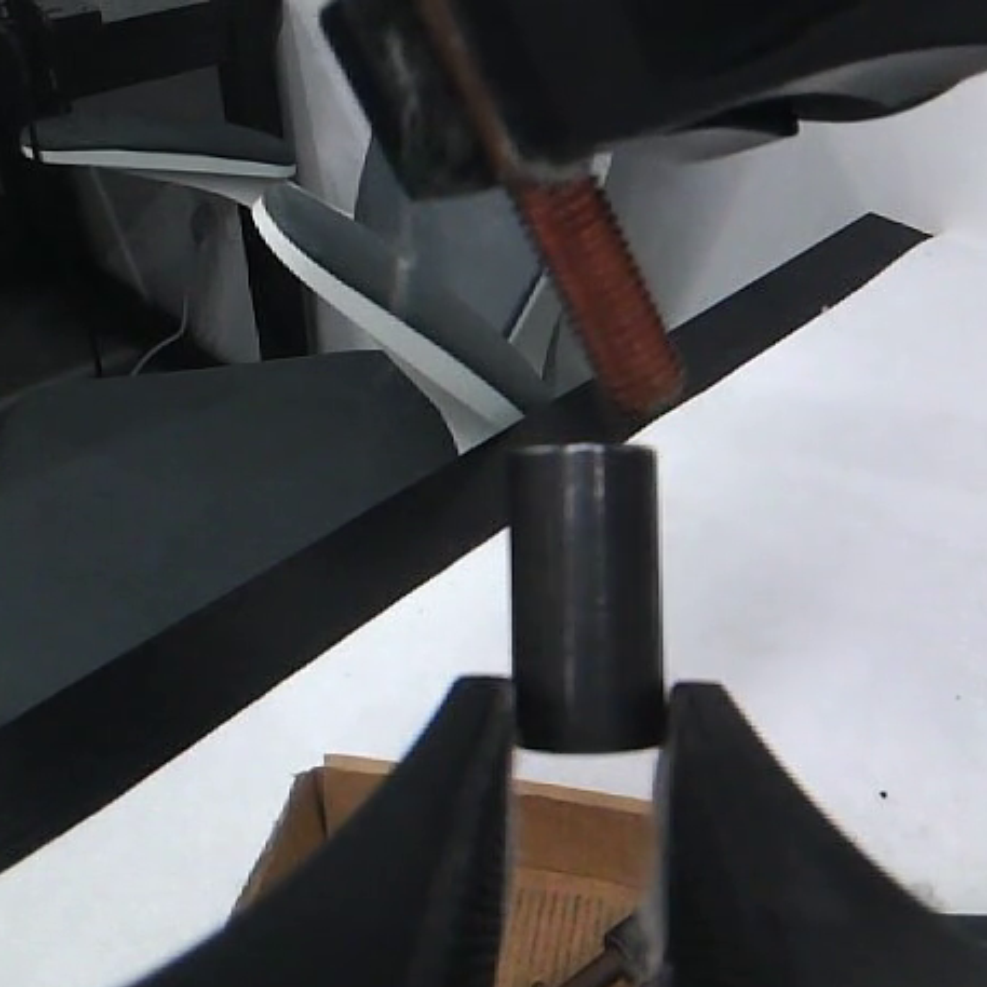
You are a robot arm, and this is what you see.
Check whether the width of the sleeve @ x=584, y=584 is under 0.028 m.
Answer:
Yes.
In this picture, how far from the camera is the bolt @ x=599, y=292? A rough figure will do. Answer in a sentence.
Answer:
The bolt @ x=599, y=292 is at a depth of 0.11 m.
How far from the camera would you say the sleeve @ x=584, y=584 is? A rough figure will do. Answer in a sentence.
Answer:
The sleeve @ x=584, y=584 appears at a camera distance of 0.11 m.
